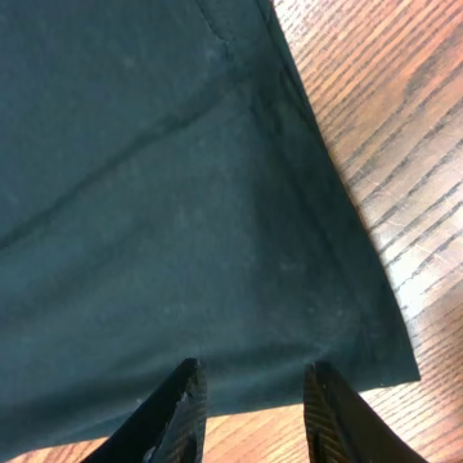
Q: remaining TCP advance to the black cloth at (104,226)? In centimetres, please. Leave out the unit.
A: 10.7
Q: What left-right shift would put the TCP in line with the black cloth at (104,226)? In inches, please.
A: left: 2.8
